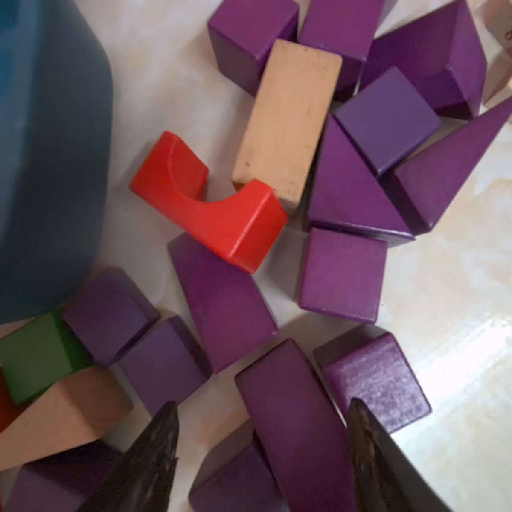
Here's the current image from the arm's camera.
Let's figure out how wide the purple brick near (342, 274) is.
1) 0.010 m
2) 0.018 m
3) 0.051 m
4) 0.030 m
4
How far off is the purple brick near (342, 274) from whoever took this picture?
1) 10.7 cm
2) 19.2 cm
1
